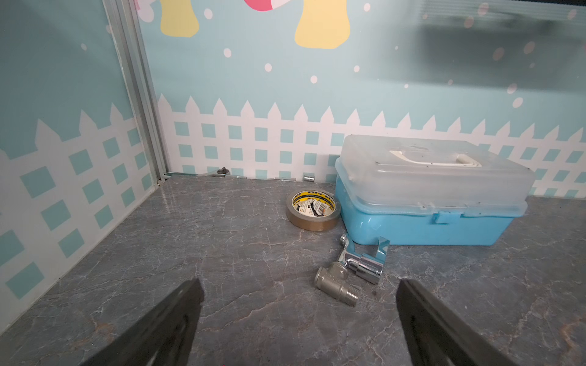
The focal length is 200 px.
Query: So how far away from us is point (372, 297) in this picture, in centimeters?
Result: 25.0 cm
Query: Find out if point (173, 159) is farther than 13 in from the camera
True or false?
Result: True
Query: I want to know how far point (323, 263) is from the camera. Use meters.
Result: 0.286 m
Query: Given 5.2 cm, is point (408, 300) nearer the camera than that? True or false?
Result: False
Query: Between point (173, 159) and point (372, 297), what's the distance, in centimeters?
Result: 49.2 cm
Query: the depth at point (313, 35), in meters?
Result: 0.395 m
